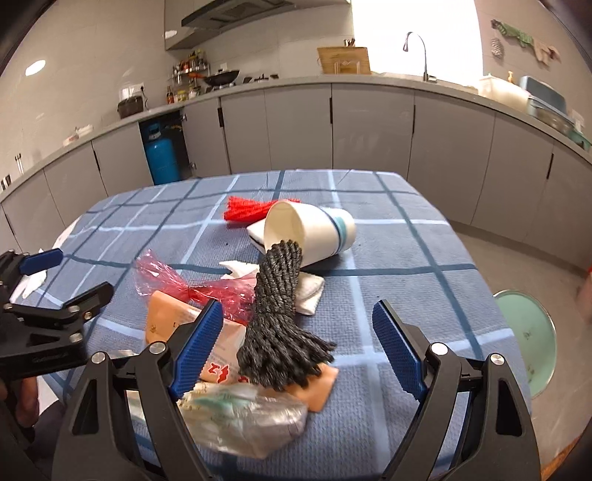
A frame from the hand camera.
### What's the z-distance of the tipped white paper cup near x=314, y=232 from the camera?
roughly 8.3 in

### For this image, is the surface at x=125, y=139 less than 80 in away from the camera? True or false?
true

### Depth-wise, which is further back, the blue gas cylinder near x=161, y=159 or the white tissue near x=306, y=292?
the blue gas cylinder

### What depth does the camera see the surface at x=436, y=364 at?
roughly 2.4 in

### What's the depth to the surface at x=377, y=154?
roughly 43.0 in

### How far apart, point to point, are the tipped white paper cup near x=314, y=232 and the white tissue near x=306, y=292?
roughly 2.2 in

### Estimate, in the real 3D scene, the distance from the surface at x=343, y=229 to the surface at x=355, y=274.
roughly 2.1 in

